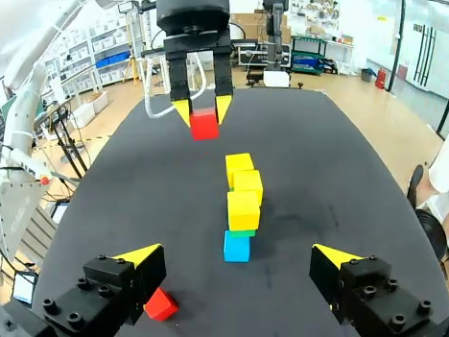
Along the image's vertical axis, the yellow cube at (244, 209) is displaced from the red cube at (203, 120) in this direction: down.
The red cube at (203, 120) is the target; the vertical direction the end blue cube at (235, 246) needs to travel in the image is up.
